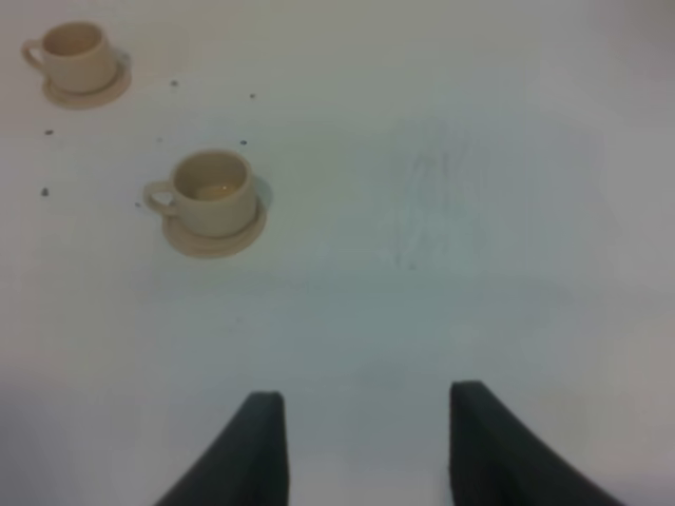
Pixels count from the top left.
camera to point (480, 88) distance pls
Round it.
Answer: I'd estimate 56 centimetres.
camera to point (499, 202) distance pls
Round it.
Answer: I'd estimate 47 centimetres.
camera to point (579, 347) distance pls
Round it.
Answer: I'd estimate 39 centimetres.
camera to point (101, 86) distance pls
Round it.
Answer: I'd estimate 56 centimetres.
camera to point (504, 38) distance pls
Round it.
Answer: I'd estimate 61 centimetres.
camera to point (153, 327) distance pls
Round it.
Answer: I'd estimate 41 centimetres.
